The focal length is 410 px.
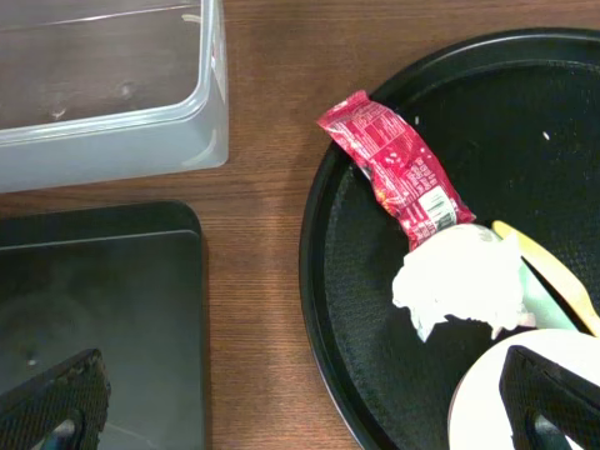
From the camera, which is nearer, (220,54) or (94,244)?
(220,54)

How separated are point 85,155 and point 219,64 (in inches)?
4.12

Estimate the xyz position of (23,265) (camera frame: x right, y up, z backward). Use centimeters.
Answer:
(-20.5, -3.0, -30.3)

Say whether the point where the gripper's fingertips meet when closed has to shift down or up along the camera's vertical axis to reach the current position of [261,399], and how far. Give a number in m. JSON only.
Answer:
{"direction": "down", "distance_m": 0.080}

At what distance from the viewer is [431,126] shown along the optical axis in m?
0.31

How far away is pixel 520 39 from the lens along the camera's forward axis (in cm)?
31.1

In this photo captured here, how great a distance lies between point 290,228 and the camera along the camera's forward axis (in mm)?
298

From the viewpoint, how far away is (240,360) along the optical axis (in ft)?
0.90

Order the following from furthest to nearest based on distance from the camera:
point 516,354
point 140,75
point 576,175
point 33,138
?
point 140,75, point 576,175, point 33,138, point 516,354

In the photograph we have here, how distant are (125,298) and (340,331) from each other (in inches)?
6.03

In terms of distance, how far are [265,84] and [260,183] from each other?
8.9cm

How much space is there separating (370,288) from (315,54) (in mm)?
201

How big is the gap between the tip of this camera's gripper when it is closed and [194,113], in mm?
172

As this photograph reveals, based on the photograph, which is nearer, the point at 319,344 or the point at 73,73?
the point at 319,344

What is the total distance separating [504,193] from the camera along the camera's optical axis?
0.952 feet

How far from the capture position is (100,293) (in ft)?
0.96

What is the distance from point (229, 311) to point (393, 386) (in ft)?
0.39

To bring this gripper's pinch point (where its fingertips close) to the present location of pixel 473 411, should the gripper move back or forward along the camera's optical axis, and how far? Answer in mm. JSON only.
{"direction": "forward", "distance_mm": 113}

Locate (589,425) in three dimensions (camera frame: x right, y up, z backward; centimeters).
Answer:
(4.8, -3.3, -6.5)

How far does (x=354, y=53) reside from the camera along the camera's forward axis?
0.34 metres

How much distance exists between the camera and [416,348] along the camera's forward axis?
0.26 meters

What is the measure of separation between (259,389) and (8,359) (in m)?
0.18

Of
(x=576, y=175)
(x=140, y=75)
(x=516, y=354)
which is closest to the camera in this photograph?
(x=516, y=354)

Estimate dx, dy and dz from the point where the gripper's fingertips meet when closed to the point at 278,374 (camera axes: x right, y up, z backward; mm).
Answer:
(-15, -65, -173)

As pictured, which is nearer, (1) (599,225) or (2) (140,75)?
(1) (599,225)

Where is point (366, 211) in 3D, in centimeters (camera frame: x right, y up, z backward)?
(4.8, 0.9, -29.2)

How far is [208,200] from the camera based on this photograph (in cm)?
31.0
